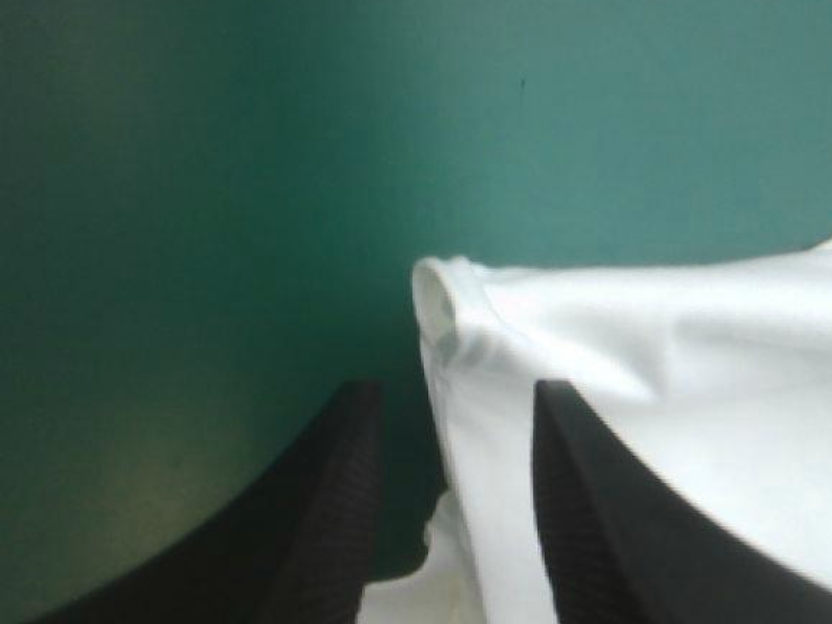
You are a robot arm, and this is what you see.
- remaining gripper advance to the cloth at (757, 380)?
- approximately 2.7in
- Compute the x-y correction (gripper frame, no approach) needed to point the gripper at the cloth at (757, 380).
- 3.2in right, then 1.3in down
